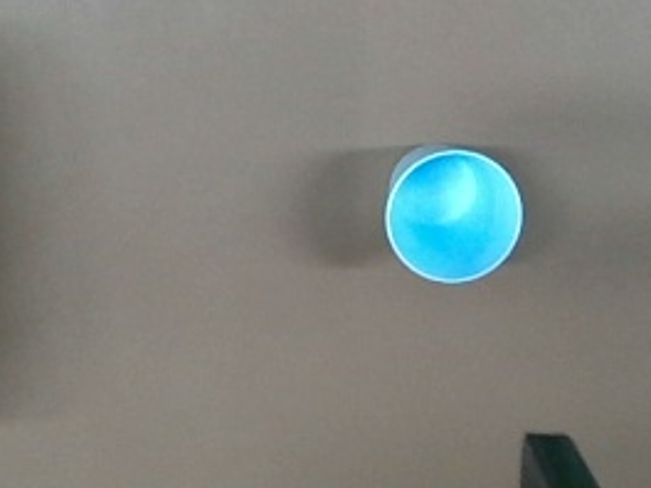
- What distance is pixel <543, 57> from the camera at? No need to be exact.
- 61 cm
- What distance is pixel <361, 225> from the camera at? No need to be exact.
- 63 cm
- What distance is pixel <501, 304> from the camera at? No need to be exact.
- 65 cm
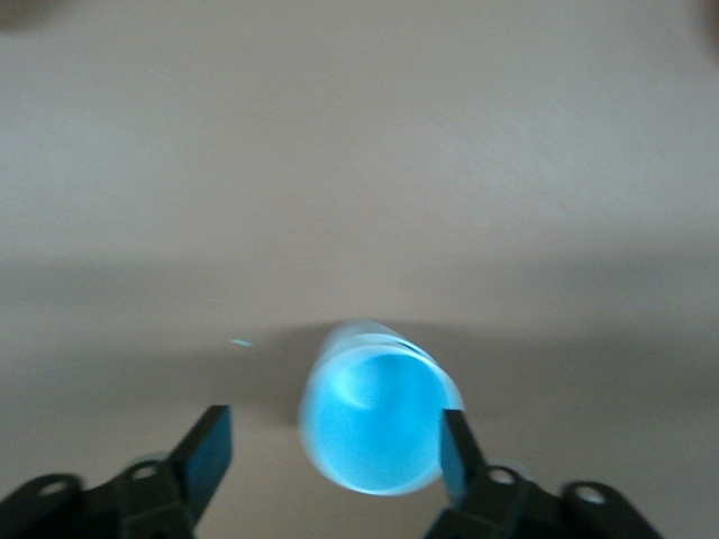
- What distance is pixel <664, 155> from the camera at? No need to be exact.
- 33 cm
- What distance is pixel <677, 29> from the camera at? No need to be exact.
- 32 cm
- What distance is pixel <572, 335> from the camera at? No need to be exact.
- 34 cm
